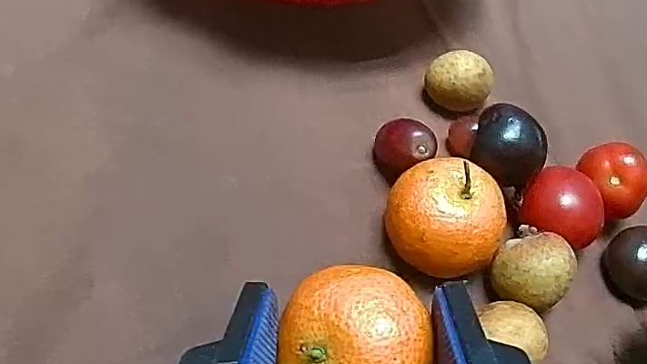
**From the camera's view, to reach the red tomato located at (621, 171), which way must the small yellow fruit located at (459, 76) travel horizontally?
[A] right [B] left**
A

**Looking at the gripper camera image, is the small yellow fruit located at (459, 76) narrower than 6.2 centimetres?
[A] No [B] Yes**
B

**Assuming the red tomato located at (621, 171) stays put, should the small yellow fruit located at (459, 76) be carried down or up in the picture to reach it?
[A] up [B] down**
B

